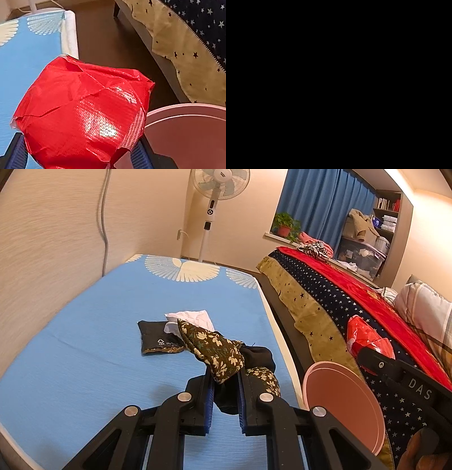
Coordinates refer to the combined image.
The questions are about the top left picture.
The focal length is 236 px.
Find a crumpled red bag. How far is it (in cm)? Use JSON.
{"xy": [83, 120], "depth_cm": 11.6}
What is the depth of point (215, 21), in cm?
32.1
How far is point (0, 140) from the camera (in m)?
0.301
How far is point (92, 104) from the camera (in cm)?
12.1
